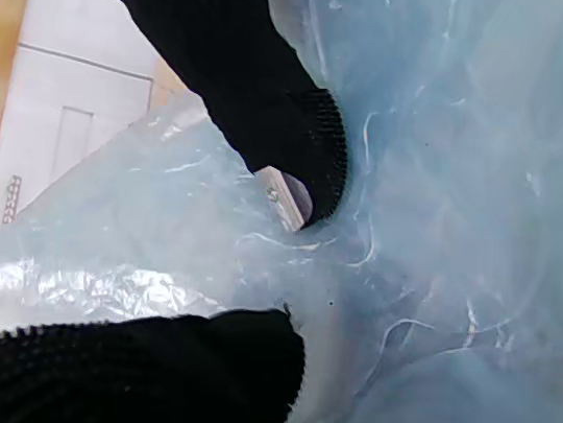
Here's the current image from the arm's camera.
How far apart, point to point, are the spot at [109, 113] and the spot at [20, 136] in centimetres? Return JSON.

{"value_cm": 8.6}

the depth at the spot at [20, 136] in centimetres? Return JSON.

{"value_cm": 47.9}

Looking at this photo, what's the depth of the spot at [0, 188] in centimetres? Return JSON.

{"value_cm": 45.5}

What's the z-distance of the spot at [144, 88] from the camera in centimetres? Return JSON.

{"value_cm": 55.2}

